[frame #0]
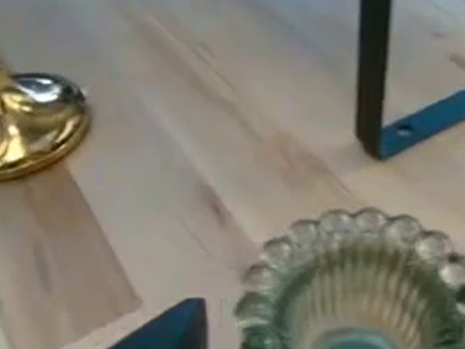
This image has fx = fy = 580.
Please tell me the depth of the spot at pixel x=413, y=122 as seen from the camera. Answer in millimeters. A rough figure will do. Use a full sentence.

The distance from the camera to the spot at pixel x=413, y=122 is 244 mm.

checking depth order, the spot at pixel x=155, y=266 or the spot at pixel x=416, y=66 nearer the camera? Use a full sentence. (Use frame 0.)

Looking at the spot at pixel x=155, y=266 and the spot at pixel x=416, y=66, the camera sits closer to the spot at pixel x=155, y=266.

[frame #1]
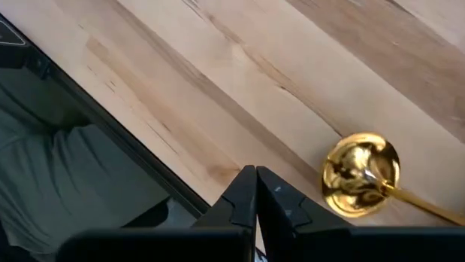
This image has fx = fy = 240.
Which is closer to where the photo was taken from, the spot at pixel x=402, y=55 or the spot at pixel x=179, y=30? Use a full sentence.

The spot at pixel x=402, y=55 and the spot at pixel x=179, y=30 differ in depth, and the closer of them is the spot at pixel x=402, y=55.

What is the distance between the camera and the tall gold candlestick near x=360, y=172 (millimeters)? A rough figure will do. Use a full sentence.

Looking through the camera, the tall gold candlestick near x=360, y=172 is about 184 mm away.

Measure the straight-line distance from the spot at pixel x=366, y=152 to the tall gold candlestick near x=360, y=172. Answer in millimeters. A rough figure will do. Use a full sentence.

The real-world distance between the spot at pixel x=366, y=152 and the tall gold candlestick near x=360, y=172 is approximately 16 mm.

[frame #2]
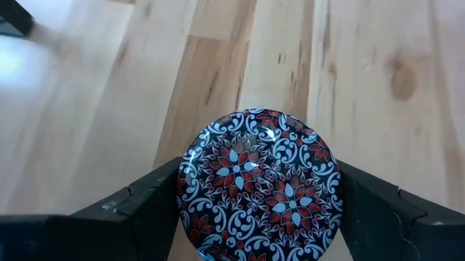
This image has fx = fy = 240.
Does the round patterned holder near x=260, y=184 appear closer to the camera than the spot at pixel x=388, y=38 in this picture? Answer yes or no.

Yes

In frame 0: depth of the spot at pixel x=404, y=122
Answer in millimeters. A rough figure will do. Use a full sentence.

The spot at pixel x=404, y=122 has a depth from the camera of 245 mm.

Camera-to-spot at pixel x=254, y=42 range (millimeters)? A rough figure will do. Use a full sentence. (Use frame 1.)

Judging by eye, the spot at pixel x=254, y=42 is 198 mm from the camera.

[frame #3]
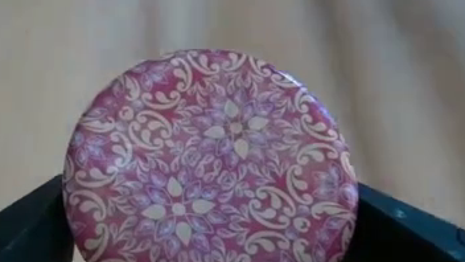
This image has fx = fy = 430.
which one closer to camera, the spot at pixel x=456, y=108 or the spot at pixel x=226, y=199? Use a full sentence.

Depth-wise, of the spot at pixel x=456, y=108 and the spot at pixel x=226, y=199, the nearer is the spot at pixel x=226, y=199.

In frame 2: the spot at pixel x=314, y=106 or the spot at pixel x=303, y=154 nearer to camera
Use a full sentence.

Comparing the spot at pixel x=314, y=106 with the spot at pixel x=303, y=154, the nearer to the camera is the spot at pixel x=303, y=154.

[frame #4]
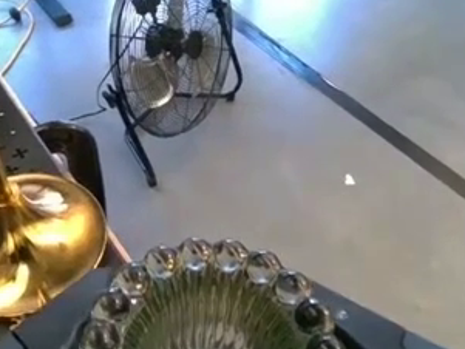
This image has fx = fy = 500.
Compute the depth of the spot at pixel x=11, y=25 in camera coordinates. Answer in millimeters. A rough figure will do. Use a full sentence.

The range from the camera to the spot at pixel x=11, y=25 is 2120 mm.

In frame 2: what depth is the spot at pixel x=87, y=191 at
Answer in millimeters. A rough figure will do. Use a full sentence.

The camera's distance to the spot at pixel x=87, y=191 comes out to 133 mm.

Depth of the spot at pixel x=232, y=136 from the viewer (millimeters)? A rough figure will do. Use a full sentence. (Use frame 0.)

The distance from the camera to the spot at pixel x=232, y=136 is 251 mm.

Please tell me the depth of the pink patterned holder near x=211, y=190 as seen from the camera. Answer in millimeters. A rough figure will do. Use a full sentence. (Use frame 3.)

Relative to the camera, the pink patterned holder near x=211, y=190 sits at a depth of 84 mm.

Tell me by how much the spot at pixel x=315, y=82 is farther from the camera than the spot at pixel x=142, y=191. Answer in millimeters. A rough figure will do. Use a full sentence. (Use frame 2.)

The difference in camera distance, the spot at pixel x=315, y=82 minus the spot at pixel x=142, y=191, is 87 mm.

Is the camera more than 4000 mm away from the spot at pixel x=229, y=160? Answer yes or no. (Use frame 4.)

No

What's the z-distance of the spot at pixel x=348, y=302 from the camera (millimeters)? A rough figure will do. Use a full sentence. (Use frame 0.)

Judging by eye, the spot at pixel x=348, y=302 is 93 mm from the camera.

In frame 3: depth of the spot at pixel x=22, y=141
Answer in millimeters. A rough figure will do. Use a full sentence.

The spot at pixel x=22, y=141 has a depth from the camera of 174 mm.

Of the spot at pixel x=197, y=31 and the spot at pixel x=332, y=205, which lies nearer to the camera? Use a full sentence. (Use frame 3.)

From the camera's viewpoint, the closer of the spot at pixel x=197, y=31 and the spot at pixel x=332, y=205 is the spot at pixel x=332, y=205.

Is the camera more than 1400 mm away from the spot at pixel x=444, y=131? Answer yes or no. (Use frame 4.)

Yes

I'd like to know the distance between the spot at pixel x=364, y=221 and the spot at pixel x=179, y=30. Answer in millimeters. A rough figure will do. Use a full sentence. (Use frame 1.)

distance from the spot at pixel x=364, y=221 to the spot at pixel x=179, y=30 is roughly 222 mm

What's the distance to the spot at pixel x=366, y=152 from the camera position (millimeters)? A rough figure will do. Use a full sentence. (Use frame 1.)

The estimated depth of the spot at pixel x=366, y=152 from the camera is 182 mm.

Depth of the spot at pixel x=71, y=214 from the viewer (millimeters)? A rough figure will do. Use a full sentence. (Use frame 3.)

The range from the camera to the spot at pixel x=71, y=214 is 78 mm.

